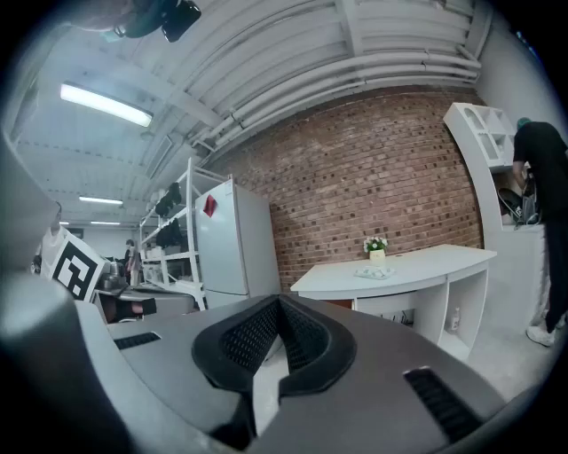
How big is the depth gap between the spot at (186, 141) and the spot at (366, 122)? In centimetres, please. Reply in plain English.
In this image, the spot at (186, 141) is behind the spot at (366, 122) by roughly 53.5 centimetres.
Compare the spot at (283, 291) with the spot at (358, 297): which one is closer to the camera? Reply in plain English.
Depth-wise, of the spot at (283, 291) and the spot at (358, 297), the nearer is the spot at (358, 297).
If you stretched a string from the spot at (358, 297) straight to the spot at (196, 267), how long would it be? In centimetres, please. Reply in plain English.
Measured point to point, the spot at (358, 297) and the spot at (196, 267) are 126.3 centimetres apart.
Please tell me the depth of the spot at (176, 192) as seen from the camera. In centimetres, please. Reply in plain English.
Measured from the camera, the spot at (176, 192) is 119.2 centimetres away.
I want to know how far the spot at (337, 211) is from the camera. In centimetres, please. Reply in plain English.
In camera coordinates, the spot at (337, 211) has a depth of 117.2 centimetres.
